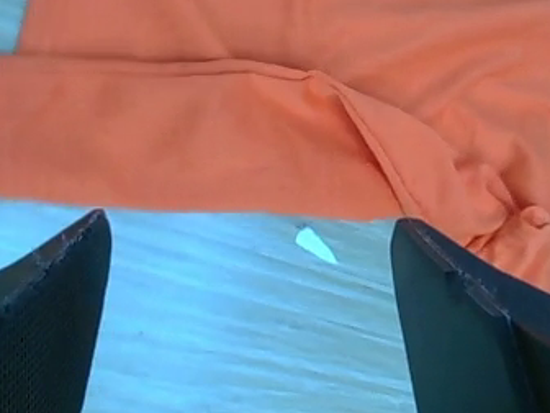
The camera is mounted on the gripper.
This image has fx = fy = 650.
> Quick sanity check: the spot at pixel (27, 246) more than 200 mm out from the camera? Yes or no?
yes
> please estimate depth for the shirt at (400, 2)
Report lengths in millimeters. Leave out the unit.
396
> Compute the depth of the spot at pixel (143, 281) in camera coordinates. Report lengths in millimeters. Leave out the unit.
355
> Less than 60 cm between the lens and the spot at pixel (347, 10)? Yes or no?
yes
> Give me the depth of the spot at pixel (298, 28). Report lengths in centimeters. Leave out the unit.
36.8
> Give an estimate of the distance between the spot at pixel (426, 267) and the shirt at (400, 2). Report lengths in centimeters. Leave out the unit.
31.1
